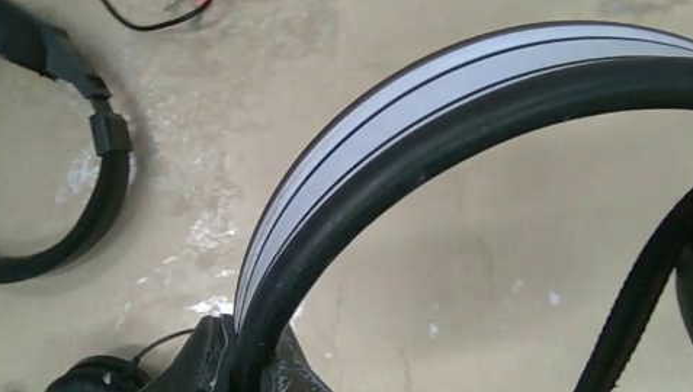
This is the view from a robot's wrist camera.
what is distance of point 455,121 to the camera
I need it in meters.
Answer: It's 0.10 meters away.
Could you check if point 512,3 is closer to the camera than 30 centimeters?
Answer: no
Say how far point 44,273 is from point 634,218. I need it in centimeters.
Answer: Roughly 35 centimeters in a straight line.
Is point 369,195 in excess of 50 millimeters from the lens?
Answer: yes
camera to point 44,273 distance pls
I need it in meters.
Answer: Point 44,273 sits about 0.36 meters away.
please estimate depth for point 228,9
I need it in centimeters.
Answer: Approximately 40 centimeters.
